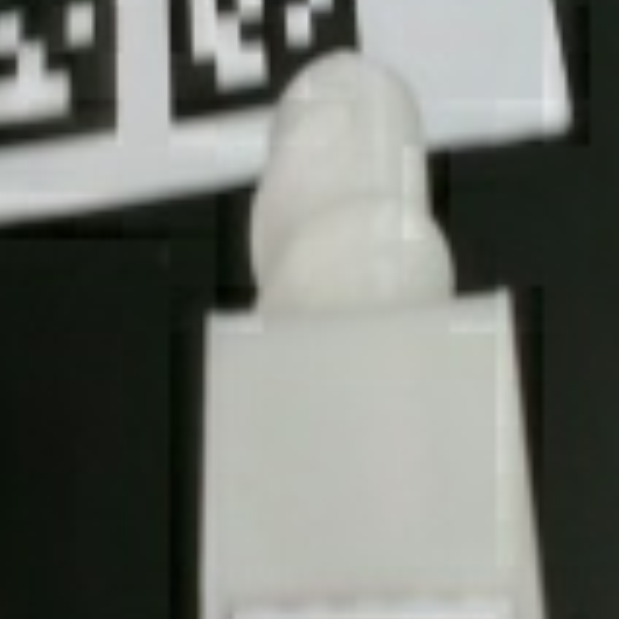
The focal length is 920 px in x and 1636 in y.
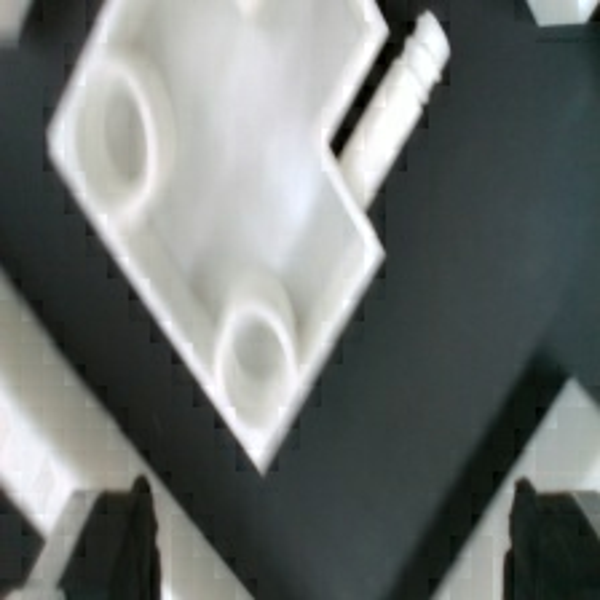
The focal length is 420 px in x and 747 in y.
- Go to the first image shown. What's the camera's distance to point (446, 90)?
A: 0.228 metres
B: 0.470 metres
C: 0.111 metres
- A: 0.228 metres
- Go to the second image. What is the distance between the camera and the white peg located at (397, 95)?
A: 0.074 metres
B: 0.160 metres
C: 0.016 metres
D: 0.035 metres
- B: 0.160 metres
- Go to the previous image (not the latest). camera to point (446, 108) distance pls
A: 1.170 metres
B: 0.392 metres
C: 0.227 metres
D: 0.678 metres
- C: 0.227 metres
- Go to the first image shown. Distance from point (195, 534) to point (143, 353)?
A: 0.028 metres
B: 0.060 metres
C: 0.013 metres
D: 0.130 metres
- A: 0.028 metres
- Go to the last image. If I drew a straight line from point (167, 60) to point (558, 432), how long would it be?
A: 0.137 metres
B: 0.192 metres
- B: 0.192 metres
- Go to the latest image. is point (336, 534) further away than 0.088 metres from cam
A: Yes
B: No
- A: Yes
